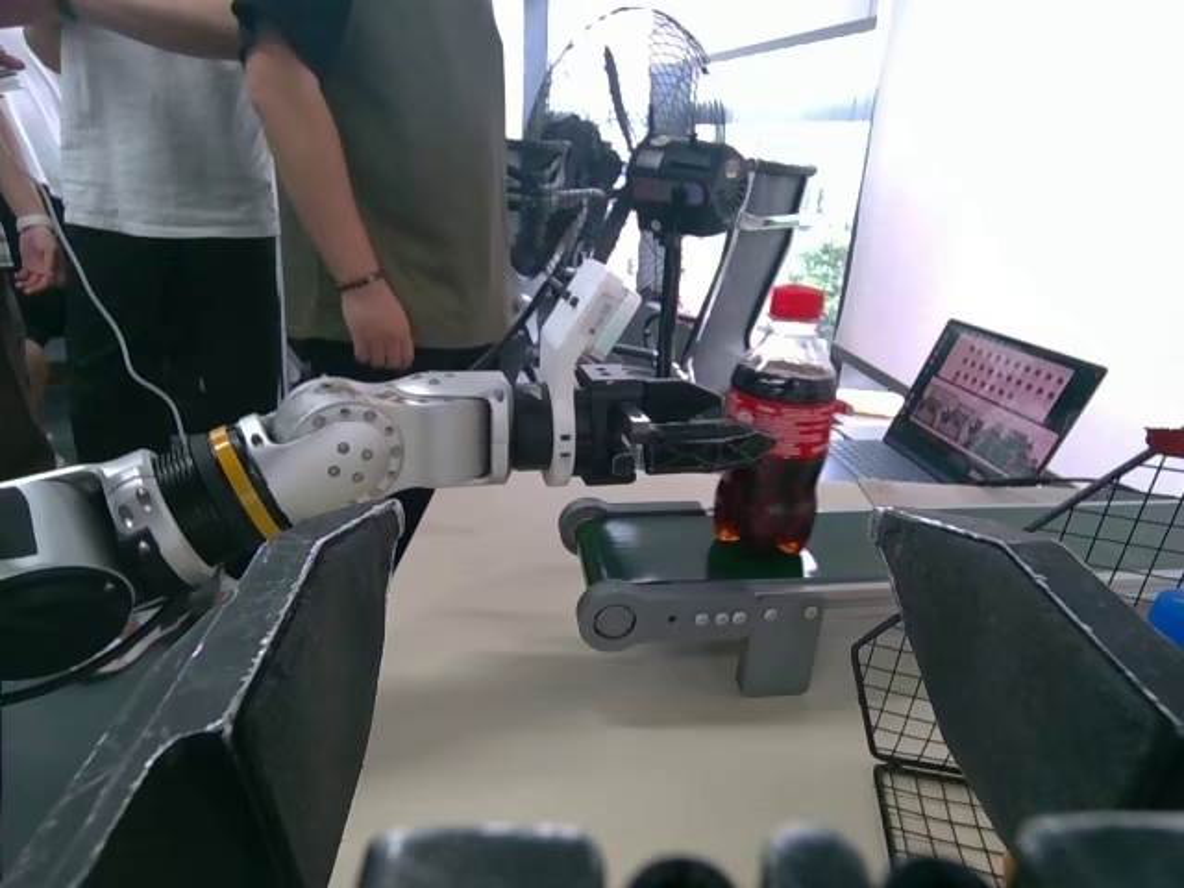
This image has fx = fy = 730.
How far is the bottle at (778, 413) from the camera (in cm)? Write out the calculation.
Physical size ≈ 15.6 cm
Edge pixels: (754, 554), (801, 286)
Size in pixels = sqrt((801 - 754)^2 + (554 - 286)^2) = 272 px
Depth = focal length * physical size / size in pixels = 730 * 15.6 / 272 = 41.9 cm
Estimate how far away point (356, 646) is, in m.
0.083
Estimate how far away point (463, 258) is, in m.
0.951
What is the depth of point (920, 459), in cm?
104.5
